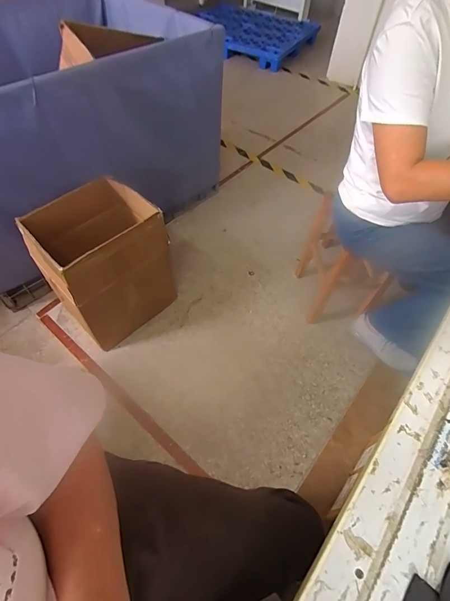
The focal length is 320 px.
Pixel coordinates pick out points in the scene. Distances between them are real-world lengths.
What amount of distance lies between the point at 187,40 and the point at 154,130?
358mm

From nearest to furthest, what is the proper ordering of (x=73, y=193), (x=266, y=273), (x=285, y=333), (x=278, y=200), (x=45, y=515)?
(x=45, y=515) → (x=73, y=193) → (x=285, y=333) → (x=266, y=273) → (x=278, y=200)

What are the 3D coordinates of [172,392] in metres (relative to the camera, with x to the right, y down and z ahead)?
(-0.197, 0.344, 1.210)

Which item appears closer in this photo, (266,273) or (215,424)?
(215,424)

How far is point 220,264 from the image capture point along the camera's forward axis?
1591mm

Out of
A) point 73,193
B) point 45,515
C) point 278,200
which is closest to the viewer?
point 45,515

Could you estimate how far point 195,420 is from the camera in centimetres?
114.1

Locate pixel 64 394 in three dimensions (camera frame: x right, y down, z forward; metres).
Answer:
(-0.121, 0.071, 0.244)

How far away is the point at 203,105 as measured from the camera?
1.504 metres

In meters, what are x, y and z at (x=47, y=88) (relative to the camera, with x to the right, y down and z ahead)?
(-0.559, -0.666, 1.012)

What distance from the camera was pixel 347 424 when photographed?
98.1 centimetres

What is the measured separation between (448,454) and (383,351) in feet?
2.570

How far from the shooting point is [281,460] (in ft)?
3.516

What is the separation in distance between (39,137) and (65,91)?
0.566ft

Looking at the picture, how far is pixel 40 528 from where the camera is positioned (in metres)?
0.236

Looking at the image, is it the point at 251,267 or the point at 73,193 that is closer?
the point at 73,193

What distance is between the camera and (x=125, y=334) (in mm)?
1297

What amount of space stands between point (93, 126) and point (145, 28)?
0.868 meters

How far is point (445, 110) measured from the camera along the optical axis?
2.096ft

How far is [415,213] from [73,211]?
43.14 inches

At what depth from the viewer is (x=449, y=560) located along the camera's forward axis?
33.5cm

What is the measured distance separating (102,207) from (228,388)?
0.836 m

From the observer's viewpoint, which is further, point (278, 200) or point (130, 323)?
point (278, 200)
